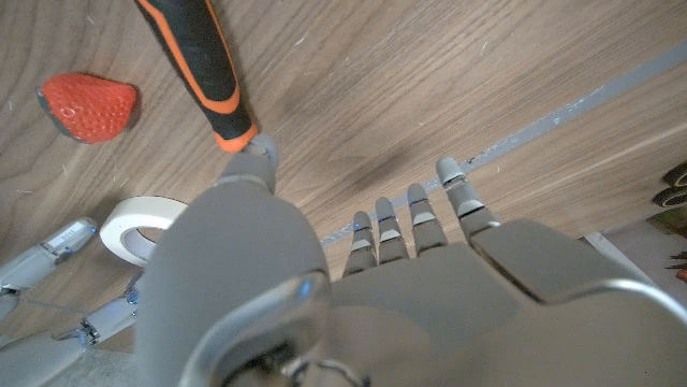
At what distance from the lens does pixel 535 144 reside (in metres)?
0.245

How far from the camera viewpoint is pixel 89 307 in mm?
429

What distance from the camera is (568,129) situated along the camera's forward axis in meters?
0.235

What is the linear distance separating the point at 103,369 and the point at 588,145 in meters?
1.007

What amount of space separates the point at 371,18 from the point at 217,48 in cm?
10.2

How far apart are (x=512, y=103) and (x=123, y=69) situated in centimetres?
31.3

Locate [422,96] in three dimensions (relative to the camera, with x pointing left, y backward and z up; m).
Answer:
(-0.071, -0.202, 0.080)

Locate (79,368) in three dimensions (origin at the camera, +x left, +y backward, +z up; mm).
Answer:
(605, -561, -363)

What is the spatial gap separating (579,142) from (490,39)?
0.164 metres

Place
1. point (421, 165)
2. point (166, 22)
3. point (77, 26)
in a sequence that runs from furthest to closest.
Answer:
point (421, 165), point (77, 26), point (166, 22)

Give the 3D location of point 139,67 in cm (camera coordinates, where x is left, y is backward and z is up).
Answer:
(14.4, -17.3, 8.8)

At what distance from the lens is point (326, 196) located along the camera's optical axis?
0.904 feet

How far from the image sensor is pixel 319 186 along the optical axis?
265 millimetres

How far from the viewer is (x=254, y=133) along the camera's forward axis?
198 millimetres

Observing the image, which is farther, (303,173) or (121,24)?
(303,173)

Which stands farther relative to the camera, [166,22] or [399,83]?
[399,83]

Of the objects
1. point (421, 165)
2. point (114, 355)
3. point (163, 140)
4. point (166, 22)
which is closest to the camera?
point (166, 22)

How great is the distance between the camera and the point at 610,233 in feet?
1.186

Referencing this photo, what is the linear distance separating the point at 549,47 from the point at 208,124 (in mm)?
278

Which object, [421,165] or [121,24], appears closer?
[121,24]

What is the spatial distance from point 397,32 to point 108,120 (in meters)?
0.212

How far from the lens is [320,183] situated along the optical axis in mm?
262

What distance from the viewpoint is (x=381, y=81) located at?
0.191 metres
